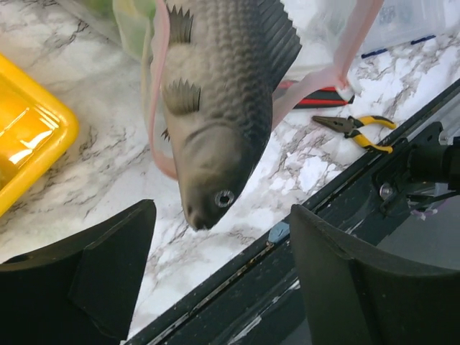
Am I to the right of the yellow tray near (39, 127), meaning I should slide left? yes
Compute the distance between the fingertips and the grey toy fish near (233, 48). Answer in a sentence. I estimate 3.1 inches.
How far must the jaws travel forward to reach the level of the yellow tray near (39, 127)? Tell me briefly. 4.6 inches forward.
